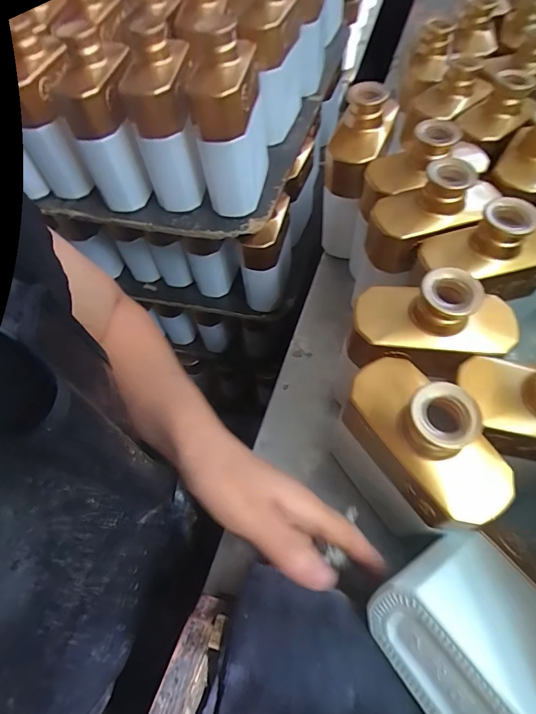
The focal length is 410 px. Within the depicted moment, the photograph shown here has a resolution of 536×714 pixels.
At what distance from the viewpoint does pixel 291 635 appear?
0.23 m

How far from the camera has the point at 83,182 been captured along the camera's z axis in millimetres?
495

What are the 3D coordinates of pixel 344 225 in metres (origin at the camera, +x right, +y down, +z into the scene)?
(0.087, -0.150, 0.462)

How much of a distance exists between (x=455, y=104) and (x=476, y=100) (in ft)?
0.10

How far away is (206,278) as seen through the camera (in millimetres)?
613

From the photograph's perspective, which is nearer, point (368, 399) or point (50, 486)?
point (50, 486)

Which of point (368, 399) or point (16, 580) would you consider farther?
point (368, 399)

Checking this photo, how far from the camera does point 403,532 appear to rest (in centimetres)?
34.3

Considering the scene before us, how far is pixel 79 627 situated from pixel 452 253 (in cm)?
35.9

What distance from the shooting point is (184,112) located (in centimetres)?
39.0

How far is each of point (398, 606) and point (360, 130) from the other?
1.295 feet

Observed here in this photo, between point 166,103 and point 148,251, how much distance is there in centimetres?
25.5

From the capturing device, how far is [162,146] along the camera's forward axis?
1.395 ft

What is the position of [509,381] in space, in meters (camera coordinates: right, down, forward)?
(0.159, 0.016, 0.267)

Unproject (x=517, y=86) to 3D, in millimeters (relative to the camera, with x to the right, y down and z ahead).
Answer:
(234, -254, 380)

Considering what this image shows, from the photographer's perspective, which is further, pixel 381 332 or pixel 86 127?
pixel 86 127

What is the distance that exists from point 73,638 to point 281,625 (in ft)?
0.37

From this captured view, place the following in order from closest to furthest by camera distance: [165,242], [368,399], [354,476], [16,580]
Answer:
[16,580], [368,399], [354,476], [165,242]

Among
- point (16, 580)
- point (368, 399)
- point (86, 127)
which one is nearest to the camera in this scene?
point (16, 580)

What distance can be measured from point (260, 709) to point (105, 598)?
0.339 ft

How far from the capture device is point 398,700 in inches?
8.69

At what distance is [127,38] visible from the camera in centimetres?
38.3

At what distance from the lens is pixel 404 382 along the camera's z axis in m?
0.27
